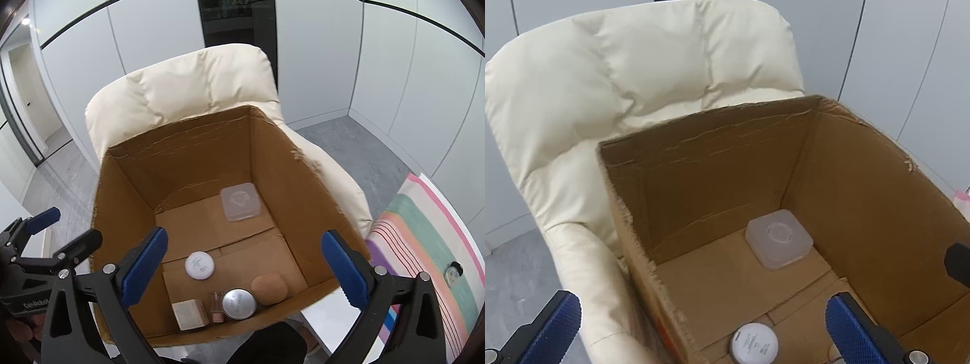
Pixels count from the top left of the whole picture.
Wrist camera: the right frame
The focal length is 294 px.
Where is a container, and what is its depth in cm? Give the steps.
Location: (778, 238)
Edges: (763, 215), (793, 262)
Size in the image = √((793 − 763)² + (262 − 215)²) = 56 px
Real size ≈ 8.1 cm
Depth = focal length × real size / size in the image = 294 × 8.1 / 56 = 42.5 cm
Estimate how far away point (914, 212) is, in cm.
25.7
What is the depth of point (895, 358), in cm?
6.3
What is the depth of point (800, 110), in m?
0.323
